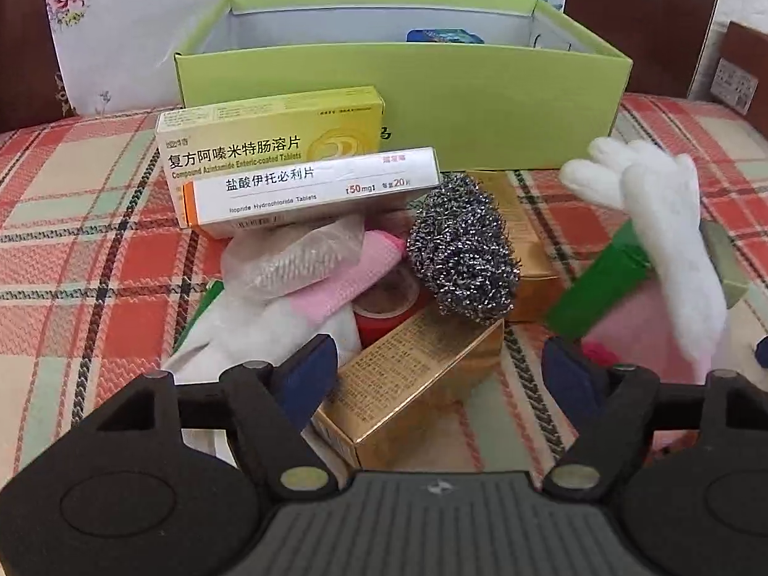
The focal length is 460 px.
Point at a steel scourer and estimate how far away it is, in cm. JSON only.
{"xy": [464, 251], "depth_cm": 17.7}
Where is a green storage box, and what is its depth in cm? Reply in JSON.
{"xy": [495, 112], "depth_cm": 27.7}
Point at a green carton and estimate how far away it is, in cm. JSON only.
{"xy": [606, 288], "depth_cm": 18.9}
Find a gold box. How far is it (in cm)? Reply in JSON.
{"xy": [411, 381], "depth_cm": 15.1}
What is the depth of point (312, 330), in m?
0.17
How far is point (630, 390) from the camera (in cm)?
8.8
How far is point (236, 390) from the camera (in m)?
0.09
